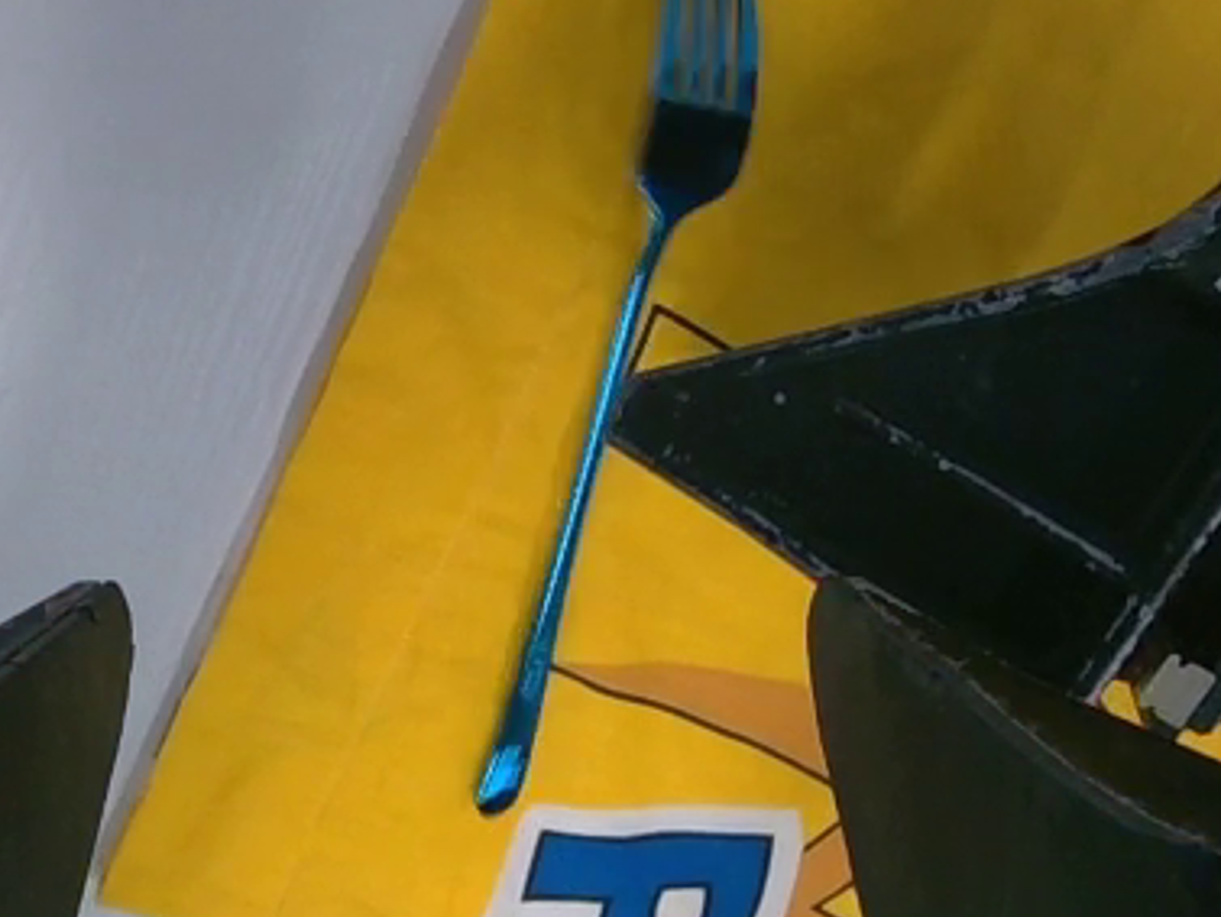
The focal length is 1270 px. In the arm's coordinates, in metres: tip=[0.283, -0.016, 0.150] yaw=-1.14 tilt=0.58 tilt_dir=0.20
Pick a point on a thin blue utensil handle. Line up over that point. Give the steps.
Thin blue utensil handle: at (500, 785)
Where the gripper would land: (383, 353)
Gap right in the image ≈ 0.027 m
Gap up in the image ≈ -0.115 m
Image right, in the arm's axes = (cos(yaw), sin(yaw)) = (cos(-1.14), sin(-1.14)) = (0.418, -0.909)
Image up, in the arm's axes = (-sin(yaw), cos(yaw)) = (0.909, 0.418)
Move = gap right · image right + gap up · image up = 0.027 · (0.418, -0.909) + (-0.115) · (0.909, 0.418) = (-0.093, -0.073) m
Goal = tip + move = (0.283, -0.016) + (-0.093, -0.073) = (0.190, -0.089) m
Distance to move = √((-0.093)² + (-0.073)²) = 0.118 m
Lined up before moving (within 0.02 m)? 0.118 ≥ 0.02, so no
